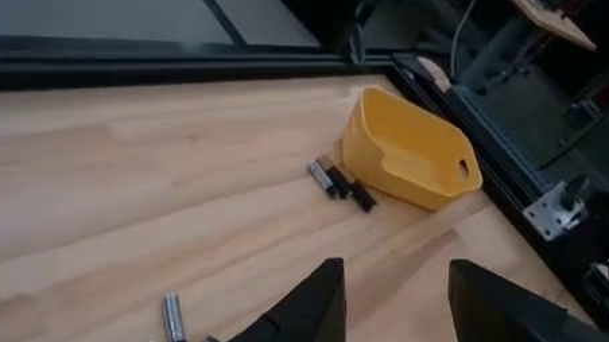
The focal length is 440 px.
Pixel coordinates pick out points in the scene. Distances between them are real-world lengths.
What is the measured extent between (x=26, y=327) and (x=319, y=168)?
263mm

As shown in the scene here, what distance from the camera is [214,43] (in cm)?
198.5

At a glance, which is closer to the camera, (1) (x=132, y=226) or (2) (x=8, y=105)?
(1) (x=132, y=226)

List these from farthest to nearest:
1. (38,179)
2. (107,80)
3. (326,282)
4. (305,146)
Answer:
(305,146) > (107,80) > (38,179) > (326,282)

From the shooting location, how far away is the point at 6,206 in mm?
288

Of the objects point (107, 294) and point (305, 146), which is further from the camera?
point (305, 146)

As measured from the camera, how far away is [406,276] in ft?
1.309

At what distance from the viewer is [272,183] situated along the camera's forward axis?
1.319 feet

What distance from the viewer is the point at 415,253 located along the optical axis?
1.394ft

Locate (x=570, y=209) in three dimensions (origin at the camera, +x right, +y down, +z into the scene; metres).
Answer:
(0.389, 0.055, 0.592)

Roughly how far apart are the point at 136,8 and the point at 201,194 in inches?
69.96

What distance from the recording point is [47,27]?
1599 mm

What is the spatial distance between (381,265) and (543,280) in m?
0.249

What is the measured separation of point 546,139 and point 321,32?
1869 mm

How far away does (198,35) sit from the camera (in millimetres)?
1971

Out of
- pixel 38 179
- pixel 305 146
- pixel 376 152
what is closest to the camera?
pixel 38 179

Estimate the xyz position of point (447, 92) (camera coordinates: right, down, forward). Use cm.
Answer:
(23.1, -12.7, 68.8)

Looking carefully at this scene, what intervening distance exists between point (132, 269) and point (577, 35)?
2691 millimetres

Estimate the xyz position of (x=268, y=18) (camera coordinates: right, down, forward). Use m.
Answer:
(-0.175, -0.788, 2.354)

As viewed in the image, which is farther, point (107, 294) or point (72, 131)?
point (72, 131)

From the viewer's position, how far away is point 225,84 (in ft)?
1.527

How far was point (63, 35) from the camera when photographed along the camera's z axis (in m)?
1.607

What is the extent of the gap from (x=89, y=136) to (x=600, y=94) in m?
4.012
